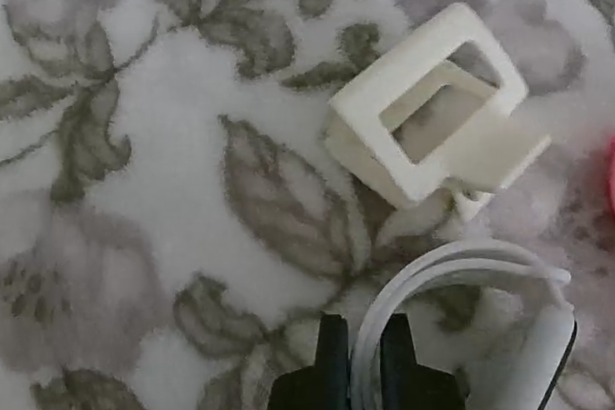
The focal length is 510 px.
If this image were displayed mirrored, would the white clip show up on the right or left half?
left
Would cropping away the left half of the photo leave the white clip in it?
yes
